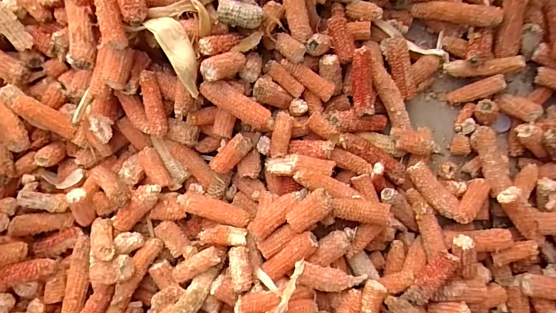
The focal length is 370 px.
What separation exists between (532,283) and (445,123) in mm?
255

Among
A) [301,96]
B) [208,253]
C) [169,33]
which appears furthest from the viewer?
[301,96]

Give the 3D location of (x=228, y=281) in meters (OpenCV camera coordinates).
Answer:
(-0.069, 0.171, 0.513)

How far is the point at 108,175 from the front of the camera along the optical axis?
54.9 cm

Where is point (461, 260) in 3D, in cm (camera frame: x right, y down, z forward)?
(24.2, 13.7, 49.6)

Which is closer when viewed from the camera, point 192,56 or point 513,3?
point 192,56

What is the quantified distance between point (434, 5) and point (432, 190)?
0.284 metres

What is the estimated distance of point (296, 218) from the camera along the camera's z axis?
49.0cm

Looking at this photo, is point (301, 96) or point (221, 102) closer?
point (221, 102)

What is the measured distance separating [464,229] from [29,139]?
26.18 inches

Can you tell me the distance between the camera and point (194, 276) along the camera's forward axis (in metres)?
0.521

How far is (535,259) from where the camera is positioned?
0.523 m

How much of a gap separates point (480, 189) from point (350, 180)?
0.583 ft

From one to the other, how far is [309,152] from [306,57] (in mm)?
147

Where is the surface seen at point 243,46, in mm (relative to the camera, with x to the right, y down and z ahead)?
(-49, -156, 524)

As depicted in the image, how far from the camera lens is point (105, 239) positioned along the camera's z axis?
1.637 feet

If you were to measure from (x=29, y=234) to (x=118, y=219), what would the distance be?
0.137 metres

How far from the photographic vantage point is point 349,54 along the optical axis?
0.554 meters

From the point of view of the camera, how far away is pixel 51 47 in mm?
565

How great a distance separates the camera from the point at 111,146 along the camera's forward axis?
1.938 ft

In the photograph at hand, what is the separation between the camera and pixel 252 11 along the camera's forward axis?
502 mm

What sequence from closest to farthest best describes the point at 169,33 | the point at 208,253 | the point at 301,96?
the point at 169,33, the point at 208,253, the point at 301,96

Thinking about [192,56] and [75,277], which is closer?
[192,56]
